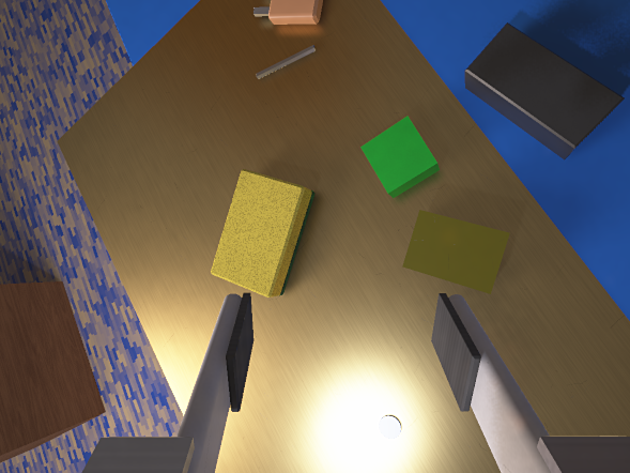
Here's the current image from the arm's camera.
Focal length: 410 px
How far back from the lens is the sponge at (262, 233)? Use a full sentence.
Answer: The z-distance from the camera to the sponge at (262, 233) is 348 mm.
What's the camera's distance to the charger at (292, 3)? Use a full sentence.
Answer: From the lens, the charger at (292, 3) is about 366 mm away.
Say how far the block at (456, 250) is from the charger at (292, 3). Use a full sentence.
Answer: The block at (456, 250) and the charger at (292, 3) are 260 mm apart.
